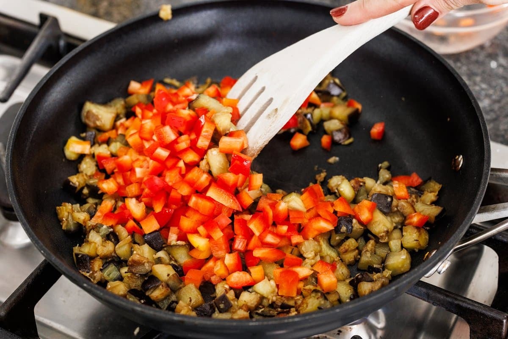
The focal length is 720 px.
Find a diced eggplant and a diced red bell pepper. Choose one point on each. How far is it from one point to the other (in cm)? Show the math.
Diced eggplant: at (99, 115), depth ≈ 47.0 cm
Diced red bell pepper: at (316, 227), depth ≈ 41.6 cm
Difference in the image plane ≈ 15.3 cm
Depth difference = 47.0 - 41.6 = 5.4 cm
Total distance = √(difference in the image plane² + depth difference²) = √(15.3² + 5.4²) = 16.2 cm
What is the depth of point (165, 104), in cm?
46.2
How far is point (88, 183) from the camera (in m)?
0.446
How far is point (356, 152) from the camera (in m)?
0.477
